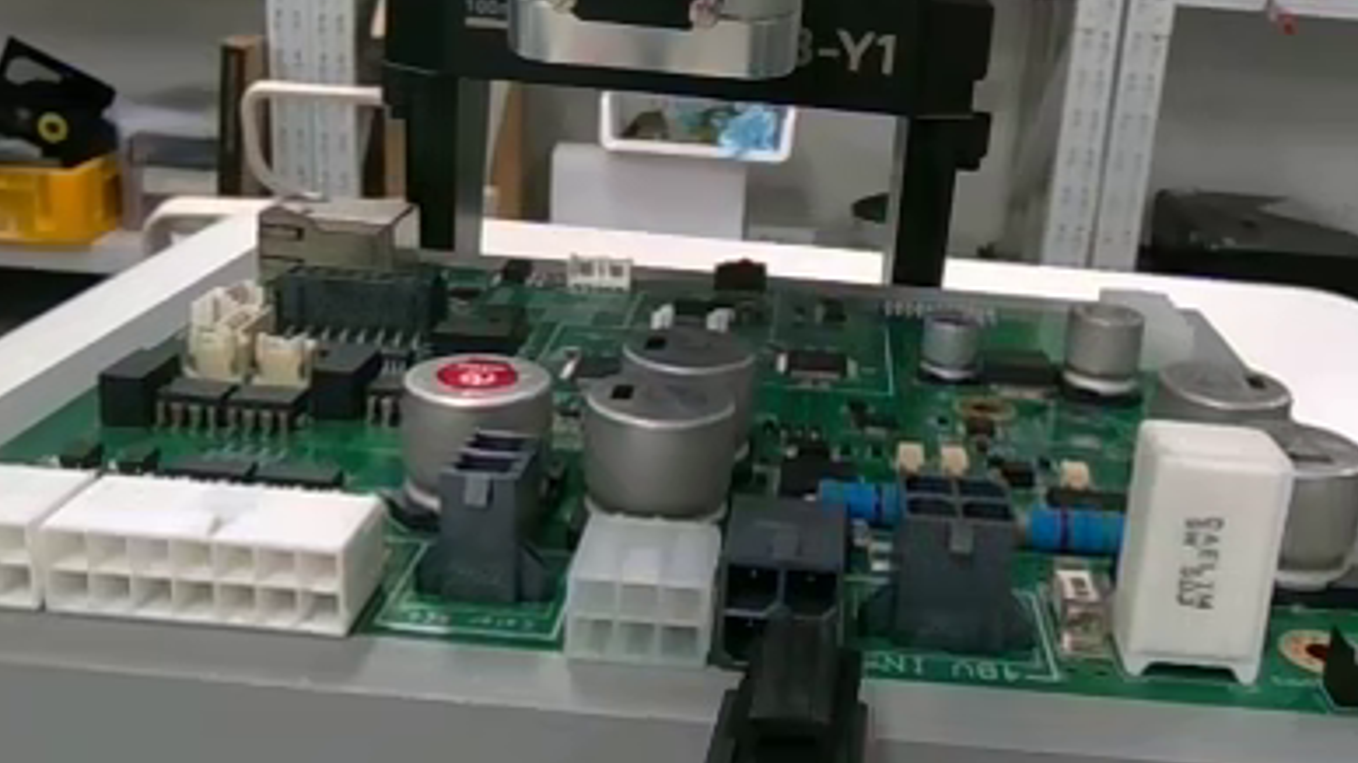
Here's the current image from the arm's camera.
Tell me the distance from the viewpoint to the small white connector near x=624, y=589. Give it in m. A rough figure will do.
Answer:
0.14 metres.
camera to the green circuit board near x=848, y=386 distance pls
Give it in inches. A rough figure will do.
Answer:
9 inches.
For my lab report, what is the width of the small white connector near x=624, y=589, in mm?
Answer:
15 millimetres.
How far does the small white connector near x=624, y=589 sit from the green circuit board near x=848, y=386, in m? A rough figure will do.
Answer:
0.09 metres.
